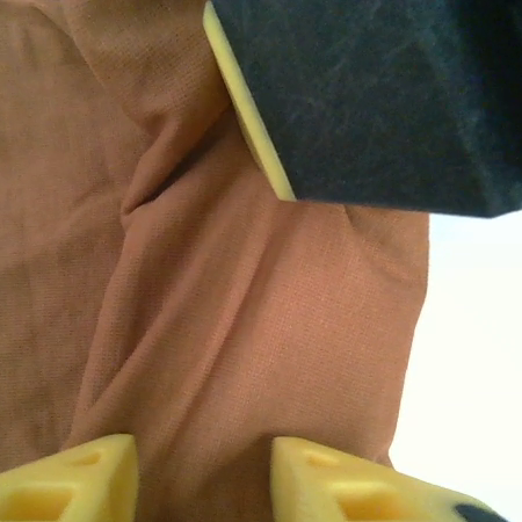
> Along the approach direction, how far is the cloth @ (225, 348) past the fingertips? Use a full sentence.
Along where the gripper points, the separation between its tips and the cloth @ (225, 348) is 0.016 m.
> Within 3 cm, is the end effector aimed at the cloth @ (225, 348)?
Yes
